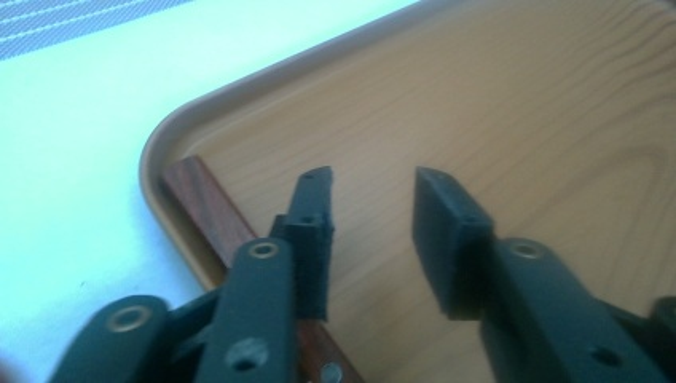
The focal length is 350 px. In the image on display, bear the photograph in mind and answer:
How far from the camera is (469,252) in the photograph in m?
0.08

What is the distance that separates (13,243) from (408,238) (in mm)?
140

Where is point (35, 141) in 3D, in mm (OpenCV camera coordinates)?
(-120, -20, 136)

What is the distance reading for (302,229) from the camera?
77 millimetres

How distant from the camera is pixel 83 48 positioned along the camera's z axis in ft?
0.54

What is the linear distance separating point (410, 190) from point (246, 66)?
4.01 inches

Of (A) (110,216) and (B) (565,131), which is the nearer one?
(A) (110,216)

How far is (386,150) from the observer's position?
6.17 inches

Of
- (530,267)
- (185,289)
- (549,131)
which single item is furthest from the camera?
(549,131)

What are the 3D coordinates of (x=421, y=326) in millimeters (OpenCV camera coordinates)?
(30, 48, 123)

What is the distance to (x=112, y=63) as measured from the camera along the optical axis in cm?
16.2

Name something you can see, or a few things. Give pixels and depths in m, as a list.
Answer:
- dark reddish-brown wooden handle (209,216): 0.114 m

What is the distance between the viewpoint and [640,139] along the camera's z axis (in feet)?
0.62

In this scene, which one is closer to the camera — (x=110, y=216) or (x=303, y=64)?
(x=110, y=216)

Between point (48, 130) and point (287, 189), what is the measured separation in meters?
0.10

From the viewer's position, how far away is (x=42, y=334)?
10.4 cm

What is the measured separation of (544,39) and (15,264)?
0.29m

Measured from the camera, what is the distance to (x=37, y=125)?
14.0 centimetres
